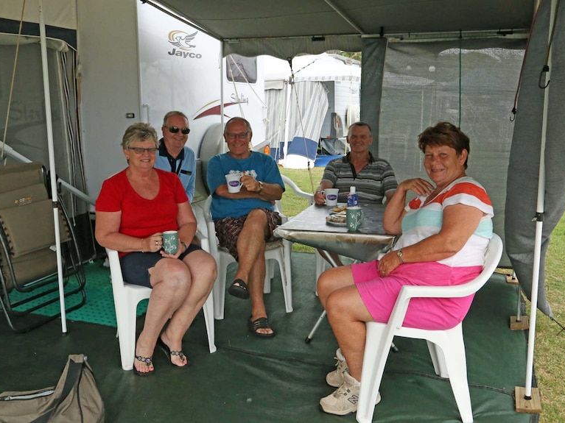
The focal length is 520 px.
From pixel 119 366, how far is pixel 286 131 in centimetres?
936

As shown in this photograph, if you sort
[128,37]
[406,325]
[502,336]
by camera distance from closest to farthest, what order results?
[406,325]
[502,336]
[128,37]

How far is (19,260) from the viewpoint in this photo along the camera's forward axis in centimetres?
308

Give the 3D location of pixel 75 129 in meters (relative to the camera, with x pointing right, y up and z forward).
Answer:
(-1.63, 0.65, 4.15)

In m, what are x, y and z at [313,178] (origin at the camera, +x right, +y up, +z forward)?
(0.60, 0.64, 10.15)

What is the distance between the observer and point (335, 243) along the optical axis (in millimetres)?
2368

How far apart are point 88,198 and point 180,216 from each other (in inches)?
61.2

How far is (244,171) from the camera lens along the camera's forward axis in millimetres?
3379

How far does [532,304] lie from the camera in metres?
2.18

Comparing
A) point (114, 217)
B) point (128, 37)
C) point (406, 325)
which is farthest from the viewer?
point (128, 37)

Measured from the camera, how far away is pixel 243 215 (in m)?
3.27

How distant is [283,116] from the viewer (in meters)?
11.7

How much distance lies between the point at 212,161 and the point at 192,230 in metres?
0.75

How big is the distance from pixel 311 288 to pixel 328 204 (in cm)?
102

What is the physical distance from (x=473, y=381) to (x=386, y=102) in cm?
239

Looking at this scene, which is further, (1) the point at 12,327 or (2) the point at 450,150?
(1) the point at 12,327

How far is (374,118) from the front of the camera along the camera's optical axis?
4.24 m

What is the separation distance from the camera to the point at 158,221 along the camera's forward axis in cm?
270

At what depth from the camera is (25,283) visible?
3110mm

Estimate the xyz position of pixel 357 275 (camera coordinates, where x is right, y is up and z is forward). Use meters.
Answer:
(0.33, -0.29, 2.33)

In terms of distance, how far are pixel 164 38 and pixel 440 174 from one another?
2978mm

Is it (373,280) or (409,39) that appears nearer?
(373,280)

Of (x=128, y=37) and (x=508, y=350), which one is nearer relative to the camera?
(x=508, y=350)
